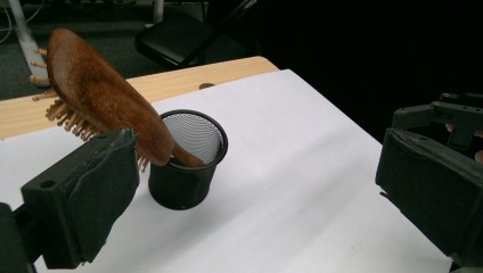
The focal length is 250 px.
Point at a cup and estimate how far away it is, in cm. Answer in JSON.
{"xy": [180, 183], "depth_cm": 27.3}
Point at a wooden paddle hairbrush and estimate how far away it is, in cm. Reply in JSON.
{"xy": [99, 105], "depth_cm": 16.1}
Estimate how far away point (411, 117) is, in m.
0.27
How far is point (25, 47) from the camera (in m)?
1.29
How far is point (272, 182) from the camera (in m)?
0.40
